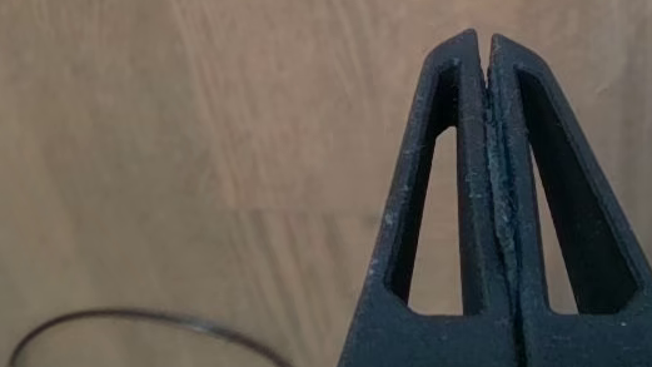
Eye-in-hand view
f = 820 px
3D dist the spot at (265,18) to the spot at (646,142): 25 cm
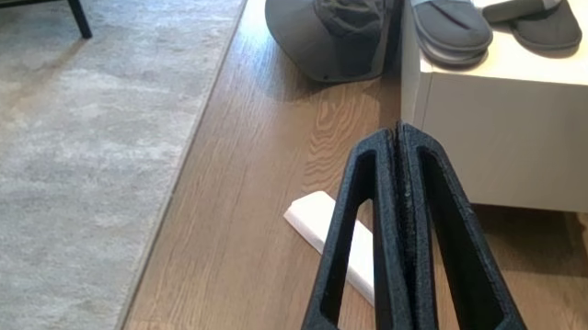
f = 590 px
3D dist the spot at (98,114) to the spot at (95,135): 7 cm
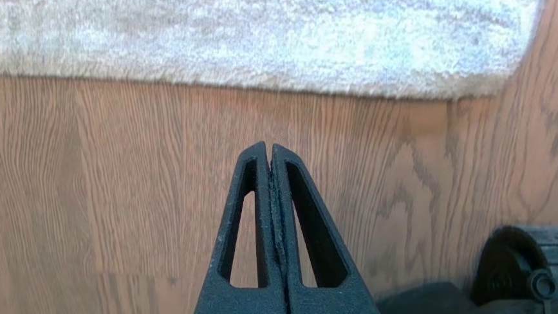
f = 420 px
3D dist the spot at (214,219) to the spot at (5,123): 29 cm
